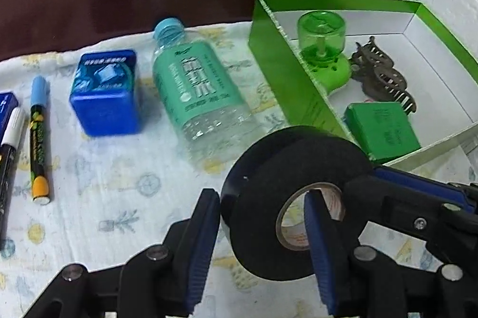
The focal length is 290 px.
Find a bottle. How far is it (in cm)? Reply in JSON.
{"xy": [214, 123], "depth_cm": 19.6}
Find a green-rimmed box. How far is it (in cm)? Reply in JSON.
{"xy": [458, 99], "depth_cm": 36.0}
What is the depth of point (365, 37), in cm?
39.2
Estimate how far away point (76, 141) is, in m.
0.219
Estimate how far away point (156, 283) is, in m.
0.065
